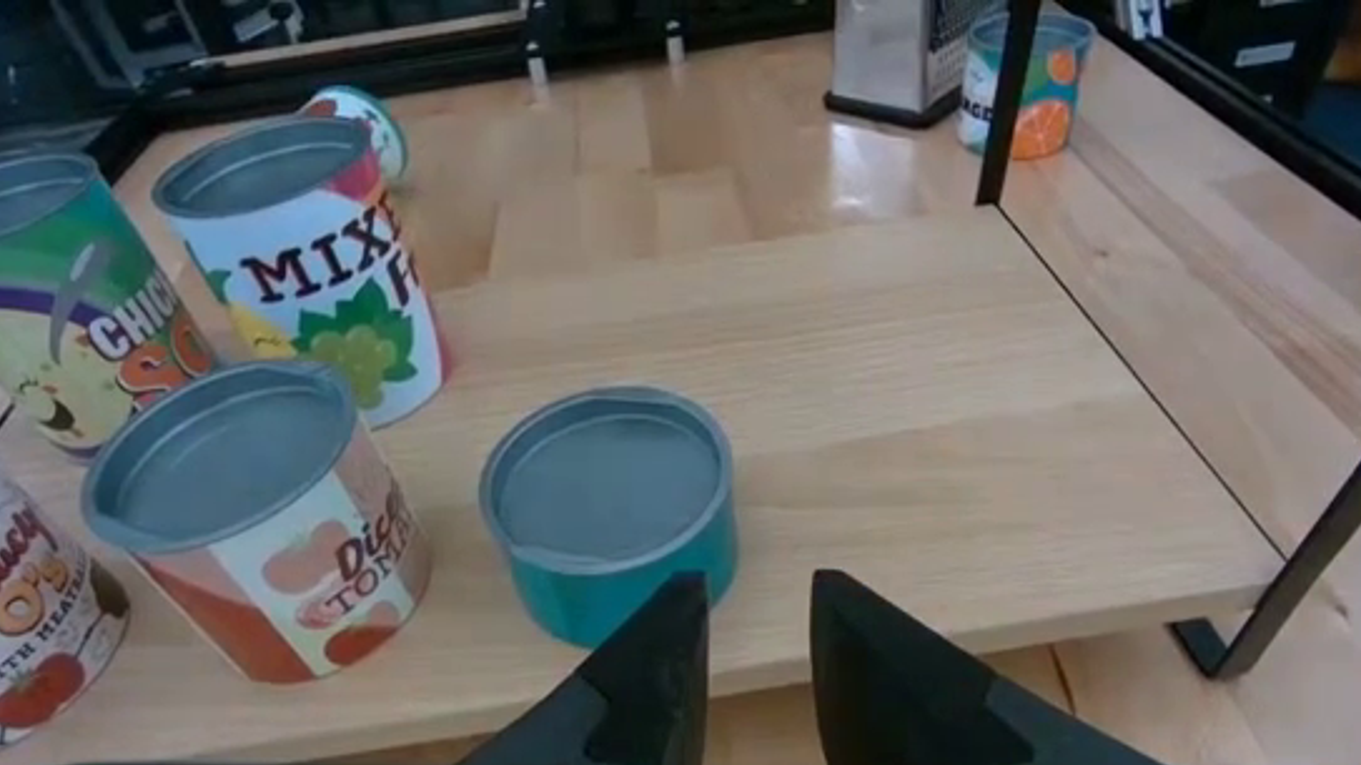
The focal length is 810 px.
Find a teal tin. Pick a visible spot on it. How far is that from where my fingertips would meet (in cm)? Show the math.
Where the fingertips would meet: pixel (754, 603), depth ≈ 11.0 cm
Teal tin: pixel (610, 502), depth ≈ 20.6 cm
Forward = object depth − fingertip depth = 20.6 − 11.0 = 9.6 cm
Right of the fingertips ≈ -2.8 cm
Down from the fingertips ≈ -0.8 cm
Total distance = √(forward² + right² + down²) = √(9.6² + (-2.8)² + (-0.8)²) = 10.0 cm
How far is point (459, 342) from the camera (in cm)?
31.2
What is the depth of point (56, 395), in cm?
26.0
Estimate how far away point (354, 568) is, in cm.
19.7
